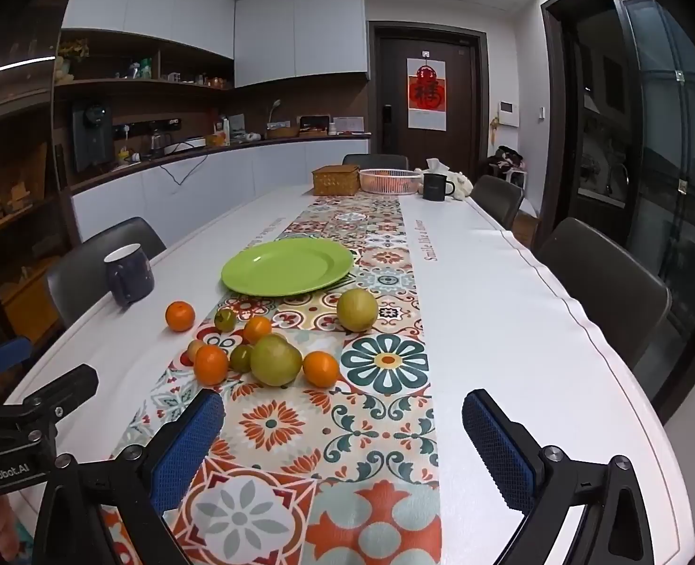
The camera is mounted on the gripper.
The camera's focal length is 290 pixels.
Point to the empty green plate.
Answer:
(287, 266)
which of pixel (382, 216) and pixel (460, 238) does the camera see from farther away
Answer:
Pixel (382, 216)
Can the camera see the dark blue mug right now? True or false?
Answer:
True
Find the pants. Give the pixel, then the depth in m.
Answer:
Not in frame
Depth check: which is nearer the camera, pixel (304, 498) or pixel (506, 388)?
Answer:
Pixel (304, 498)
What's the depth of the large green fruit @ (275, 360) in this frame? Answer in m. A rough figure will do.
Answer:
0.25 m
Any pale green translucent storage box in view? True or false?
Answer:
False
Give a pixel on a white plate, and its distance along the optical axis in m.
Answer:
White plate not found
